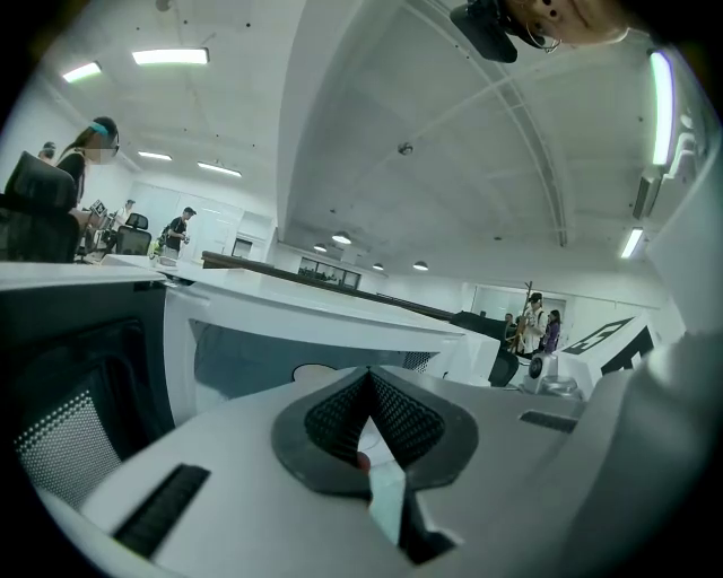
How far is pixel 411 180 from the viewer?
8.621 feet

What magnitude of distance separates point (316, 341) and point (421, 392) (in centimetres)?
10.1

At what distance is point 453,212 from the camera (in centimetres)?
320.7

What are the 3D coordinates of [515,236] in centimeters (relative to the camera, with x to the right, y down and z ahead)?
(370.6, -120.7, 328.2)

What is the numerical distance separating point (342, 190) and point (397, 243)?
2303 millimetres

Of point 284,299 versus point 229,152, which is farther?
point 229,152

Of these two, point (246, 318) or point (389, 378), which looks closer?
point (389, 378)

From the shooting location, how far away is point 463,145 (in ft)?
5.57

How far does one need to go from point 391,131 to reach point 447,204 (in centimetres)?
186.1

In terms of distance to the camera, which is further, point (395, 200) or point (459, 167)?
point (395, 200)

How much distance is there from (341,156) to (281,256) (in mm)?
3439

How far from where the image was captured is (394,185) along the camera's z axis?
2852mm

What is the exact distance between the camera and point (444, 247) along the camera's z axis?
14.780 feet

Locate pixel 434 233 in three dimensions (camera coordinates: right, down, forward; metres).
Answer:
(1.838, -1.379, 4.175)

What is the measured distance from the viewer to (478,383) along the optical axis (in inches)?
8.17

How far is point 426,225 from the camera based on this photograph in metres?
3.90

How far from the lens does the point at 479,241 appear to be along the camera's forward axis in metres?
3.89
